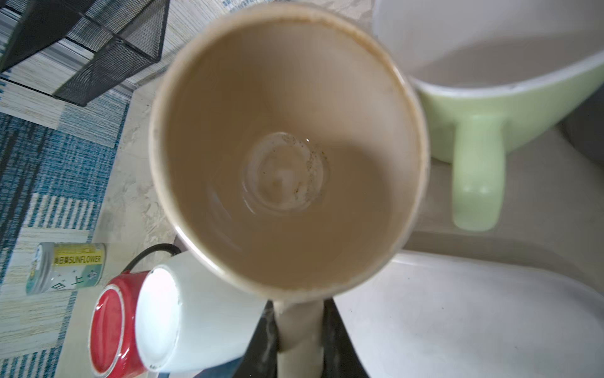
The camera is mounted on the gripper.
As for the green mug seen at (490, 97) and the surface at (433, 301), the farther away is the surface at (433, 301).
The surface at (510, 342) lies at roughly 118 millimeters from the camera.
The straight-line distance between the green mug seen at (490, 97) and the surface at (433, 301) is 125 millimeters.
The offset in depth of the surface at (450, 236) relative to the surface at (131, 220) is -265 millimeters.
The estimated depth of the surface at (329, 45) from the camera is 67 millimeters.
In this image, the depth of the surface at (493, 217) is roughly 76 millimeters.
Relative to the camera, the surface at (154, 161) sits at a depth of 64 millimeters.
